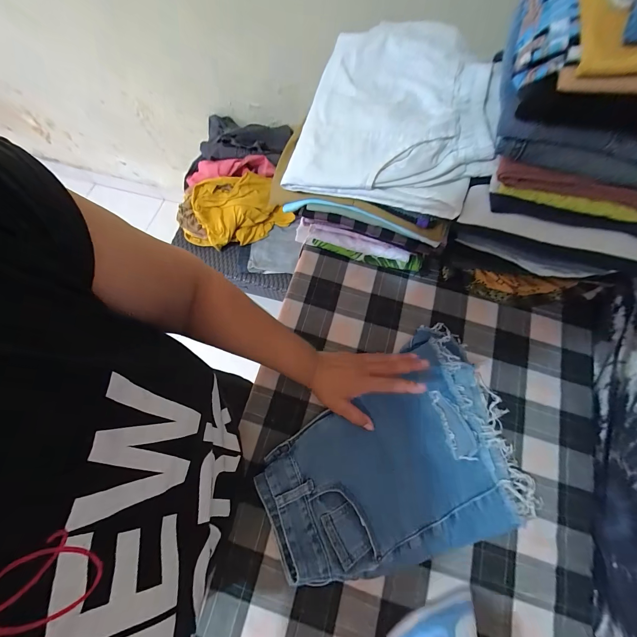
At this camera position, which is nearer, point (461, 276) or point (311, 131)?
point (311, 131)

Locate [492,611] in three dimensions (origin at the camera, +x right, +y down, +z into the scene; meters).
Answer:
(0.219, 0.369, 0.368)

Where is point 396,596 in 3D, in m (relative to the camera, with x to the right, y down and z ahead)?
(0.099, 0.351, 0.369)

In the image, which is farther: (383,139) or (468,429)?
(468,429)

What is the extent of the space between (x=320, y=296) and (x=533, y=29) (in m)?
0.38

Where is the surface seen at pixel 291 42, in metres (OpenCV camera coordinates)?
(-0.054, -0.557, 0.590)

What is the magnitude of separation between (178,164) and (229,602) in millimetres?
1668

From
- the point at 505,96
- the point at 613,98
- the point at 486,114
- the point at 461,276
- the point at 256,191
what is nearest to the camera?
the point at 613,98

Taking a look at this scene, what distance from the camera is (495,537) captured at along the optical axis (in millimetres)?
392

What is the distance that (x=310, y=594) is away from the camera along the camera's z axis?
0.38 m

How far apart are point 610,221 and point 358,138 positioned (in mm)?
313

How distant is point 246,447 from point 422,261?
0.41 meters

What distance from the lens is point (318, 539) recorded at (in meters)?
0.36

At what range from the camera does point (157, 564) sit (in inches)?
8.13

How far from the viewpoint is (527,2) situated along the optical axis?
302 millimetres

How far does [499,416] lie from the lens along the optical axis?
1.445 feet

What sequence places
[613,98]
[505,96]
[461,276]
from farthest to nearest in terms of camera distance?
[461,276] → [505,96] → [613,98]

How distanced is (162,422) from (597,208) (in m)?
0.49

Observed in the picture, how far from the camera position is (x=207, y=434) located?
0.28 m

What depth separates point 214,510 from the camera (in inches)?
12.12

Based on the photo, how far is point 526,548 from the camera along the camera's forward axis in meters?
0.39

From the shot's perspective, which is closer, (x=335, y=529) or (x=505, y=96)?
(x=505, y=96)

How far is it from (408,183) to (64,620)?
467mm
